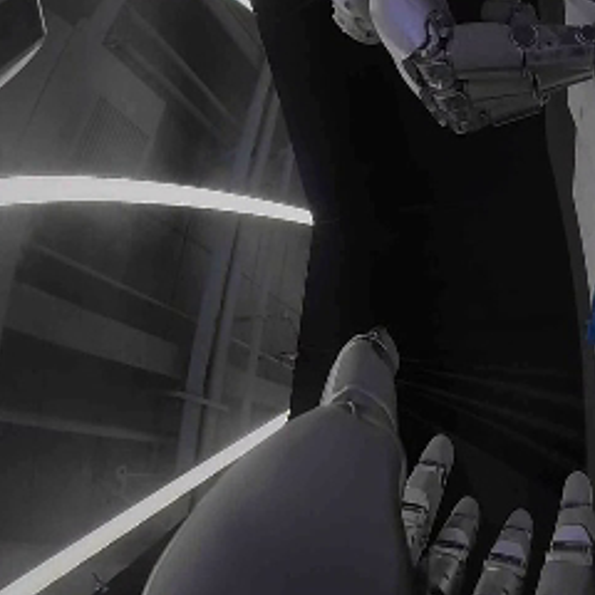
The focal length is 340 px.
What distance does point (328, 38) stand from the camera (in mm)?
1215

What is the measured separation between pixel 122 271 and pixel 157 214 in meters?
0.422

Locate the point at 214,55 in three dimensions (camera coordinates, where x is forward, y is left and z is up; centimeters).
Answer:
(276.3, 74.0, 171.8)

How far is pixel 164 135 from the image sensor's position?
8.130 feet

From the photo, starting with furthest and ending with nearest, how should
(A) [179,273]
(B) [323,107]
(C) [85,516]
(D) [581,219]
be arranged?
(A) [179,273] → (C) [85,516] → (B) [323,107] → (D) [581,219]

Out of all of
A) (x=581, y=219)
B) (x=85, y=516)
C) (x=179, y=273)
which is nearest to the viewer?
(x=581, y=219)

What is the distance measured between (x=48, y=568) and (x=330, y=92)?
1.893 m

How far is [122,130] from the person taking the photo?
2.181 metres

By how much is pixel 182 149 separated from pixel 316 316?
1.705 metres

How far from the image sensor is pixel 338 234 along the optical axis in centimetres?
171.6

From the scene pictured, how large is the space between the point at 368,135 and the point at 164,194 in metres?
0.968

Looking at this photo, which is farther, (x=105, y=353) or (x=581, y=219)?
(x=105, y=353)

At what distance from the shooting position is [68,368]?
188.5 centimetres

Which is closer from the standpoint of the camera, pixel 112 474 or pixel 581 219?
pixel 581 219

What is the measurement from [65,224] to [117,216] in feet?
1.207

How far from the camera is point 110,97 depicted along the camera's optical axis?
6.801ft

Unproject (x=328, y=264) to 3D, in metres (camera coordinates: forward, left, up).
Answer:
(1.733, -0.155, 0.137)

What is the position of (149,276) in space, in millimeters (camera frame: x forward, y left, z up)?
(2392, 1073, 156)

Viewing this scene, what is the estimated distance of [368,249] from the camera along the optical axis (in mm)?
1595

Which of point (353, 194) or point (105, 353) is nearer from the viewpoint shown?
point (353, 194)

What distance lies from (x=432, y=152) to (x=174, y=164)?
2017 mm

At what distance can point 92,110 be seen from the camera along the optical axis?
1.982 meters

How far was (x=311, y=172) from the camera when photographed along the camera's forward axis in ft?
5.391
